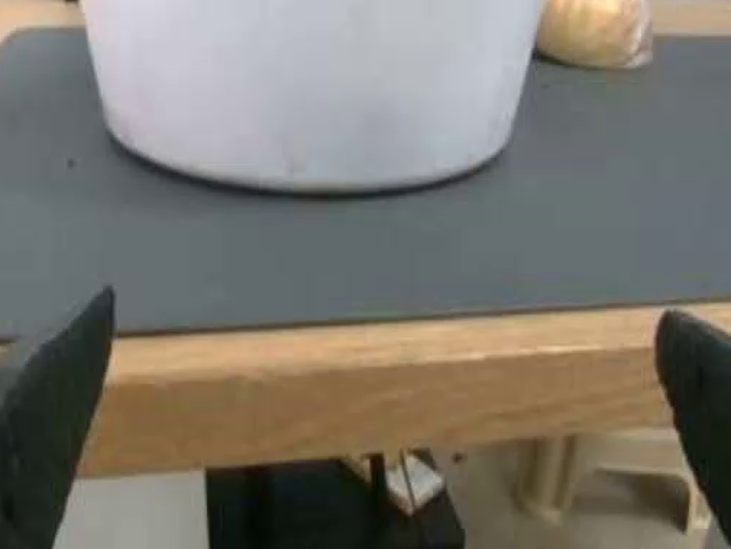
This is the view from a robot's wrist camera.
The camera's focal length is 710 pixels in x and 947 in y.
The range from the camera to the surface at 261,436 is 21.4 centimeters.
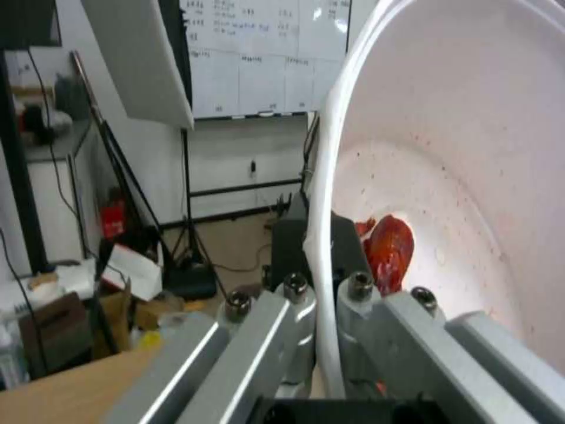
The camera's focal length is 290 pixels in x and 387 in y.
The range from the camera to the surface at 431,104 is 21.2 centimeters.
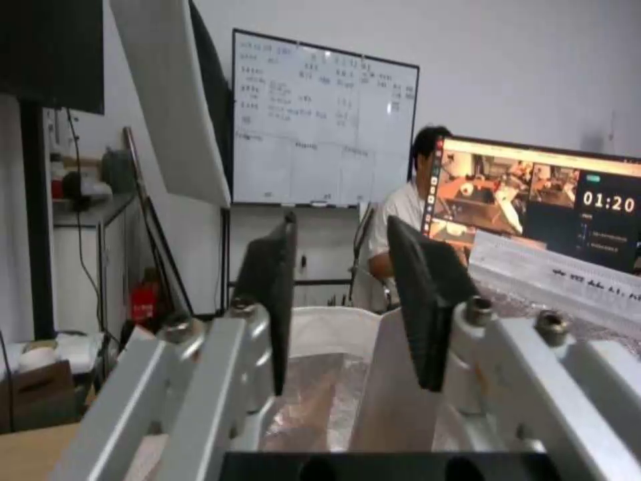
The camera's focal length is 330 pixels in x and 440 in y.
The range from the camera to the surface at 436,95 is 310.6 centimeters.
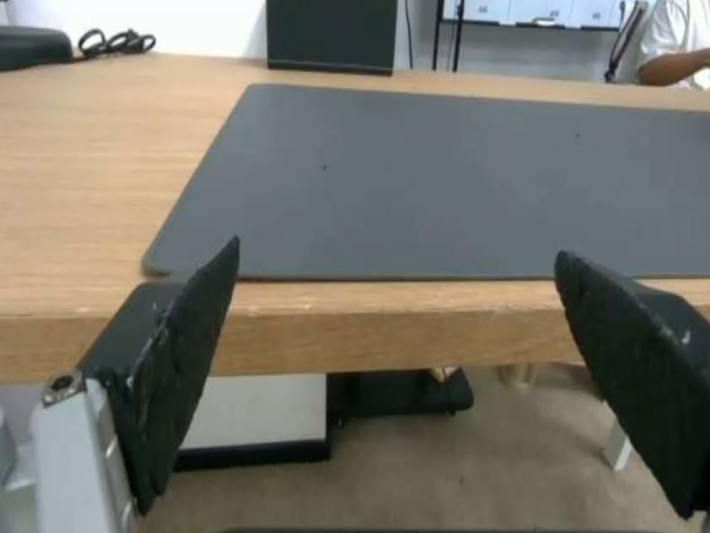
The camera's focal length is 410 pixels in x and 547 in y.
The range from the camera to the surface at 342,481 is 105.1 centimeters.
